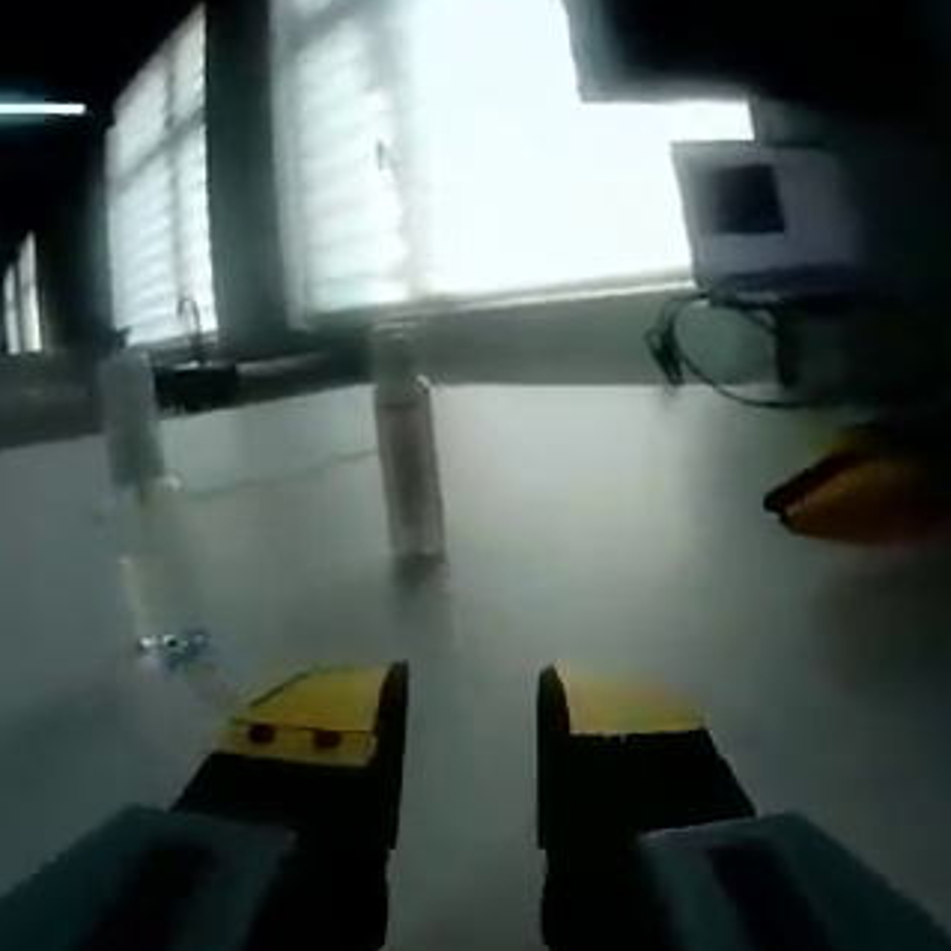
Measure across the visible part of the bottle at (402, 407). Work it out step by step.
True size: about 12.8 cm
Edges: (394, 319), (419, 565)
Size in pixels = sqrt((419 - 394)^2 + (565 - 319)^2) = 247 px
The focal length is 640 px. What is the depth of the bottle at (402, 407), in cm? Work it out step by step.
Distance from the camera = focal length * true size / size in pixels = 640 * 12.8 / 247 = 33.2 cm
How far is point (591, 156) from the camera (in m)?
1.421
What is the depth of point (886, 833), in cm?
9.8
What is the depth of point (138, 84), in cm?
312.6
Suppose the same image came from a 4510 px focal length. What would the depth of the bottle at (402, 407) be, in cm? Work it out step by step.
Distance from the camera = focal length * true size / size in pixels = 4510 * 12.8 / 247 = 233.7 cm
